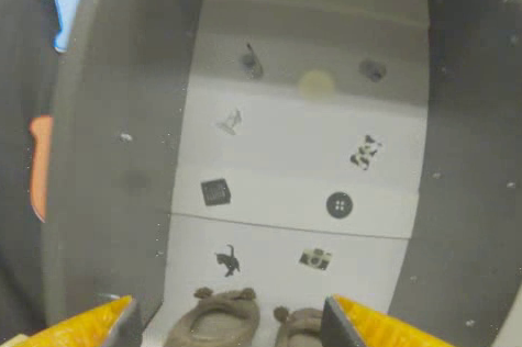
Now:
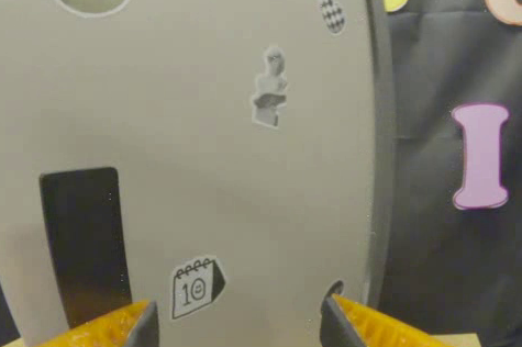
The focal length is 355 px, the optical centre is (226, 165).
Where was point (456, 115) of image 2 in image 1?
hidden
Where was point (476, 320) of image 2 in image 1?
out of view
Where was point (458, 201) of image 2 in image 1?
hidden
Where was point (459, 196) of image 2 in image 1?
hidden
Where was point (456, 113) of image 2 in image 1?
hidden
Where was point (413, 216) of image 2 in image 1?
hidden
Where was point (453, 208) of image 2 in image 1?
hidden
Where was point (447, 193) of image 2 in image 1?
hidden
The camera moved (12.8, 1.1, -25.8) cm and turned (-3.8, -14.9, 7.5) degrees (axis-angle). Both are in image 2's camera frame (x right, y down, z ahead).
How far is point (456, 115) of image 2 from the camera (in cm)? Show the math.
In image 1: hidden, so can't triangulate
Estimated depth ≈ 75.6 cm
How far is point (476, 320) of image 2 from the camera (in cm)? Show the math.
In image 1: out of view, so can't triangulate
Estimated depth ≈ 75.9 cm
